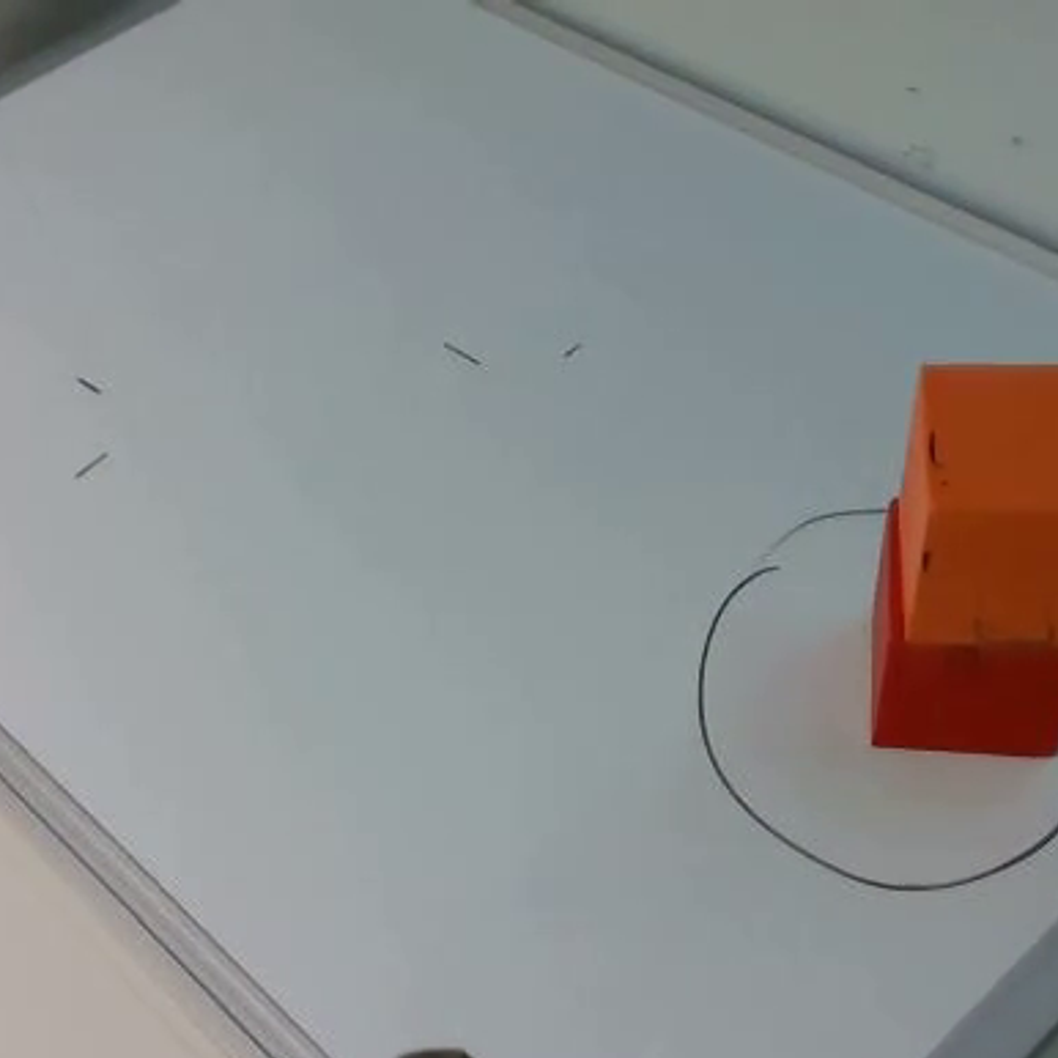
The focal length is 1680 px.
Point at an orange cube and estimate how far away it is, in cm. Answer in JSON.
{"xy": [1026, 491], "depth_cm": 39.0}
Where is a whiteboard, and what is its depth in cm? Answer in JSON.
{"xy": [313, 398], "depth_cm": 58.3}
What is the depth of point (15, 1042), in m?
0.443
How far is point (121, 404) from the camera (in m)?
0.591
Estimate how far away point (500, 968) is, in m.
0.438
